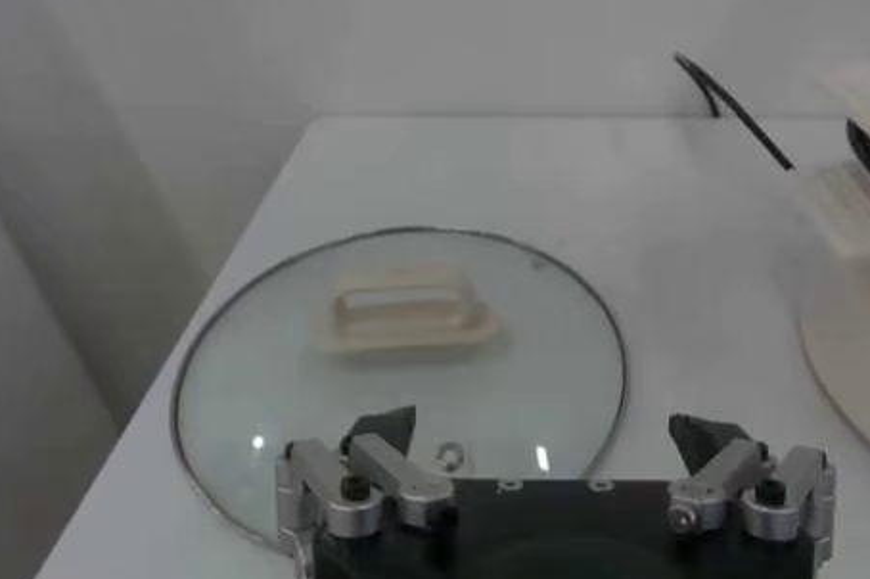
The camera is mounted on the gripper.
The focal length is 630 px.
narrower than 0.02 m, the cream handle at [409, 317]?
no
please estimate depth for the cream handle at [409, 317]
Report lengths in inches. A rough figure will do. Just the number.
15
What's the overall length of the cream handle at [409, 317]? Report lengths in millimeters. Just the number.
95
